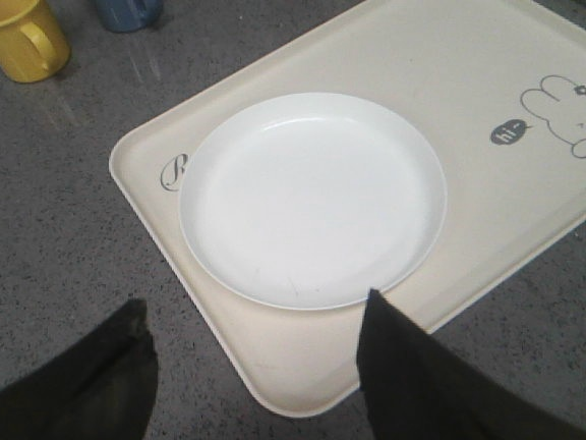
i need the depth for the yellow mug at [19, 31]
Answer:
42.8 cm.
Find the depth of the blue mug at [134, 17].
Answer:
48.7 cm.
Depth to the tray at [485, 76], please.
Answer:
40.4 cm.
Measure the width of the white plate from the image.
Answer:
18.1 cm.
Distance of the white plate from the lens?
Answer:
36.2 cm.
